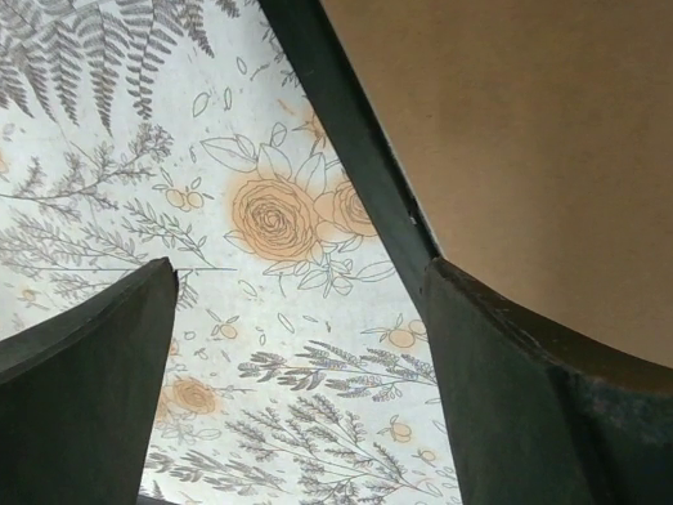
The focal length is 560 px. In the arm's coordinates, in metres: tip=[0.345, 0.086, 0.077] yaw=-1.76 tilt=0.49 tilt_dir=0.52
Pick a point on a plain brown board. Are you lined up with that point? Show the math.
Plain brown board: pixel (588, 28)
Where the gripper would land: (359, 166)
Error right in the picture ≈ 0.065 m
Error up in the picture ≈ 0.054 m
Picture right, in the arm's axes = (cos(yaw), sin(yaw)) = (cos(-1.76), sin(-1.76)) = (-0.188, -0.982)
Picture up, in the arm's axes = (-sin(yaw), cos(yaw)) = (0.982, -0.188)
Move = error right × picture right + error up × picture up = 0.065 × (-0.188, -0.982) + 0.054 × (0.982, -0.188) = (0.041, -0.074) m
Target = tip + move = (0.345, 0.086) + (0.041, -0.074) = (0.386, 0.012) m
Distance to move = √(0.041² + (-0.074)²) = 0.085 m
Lined up (within 0.02 m)? 0.085 ≥ 0.02, so no
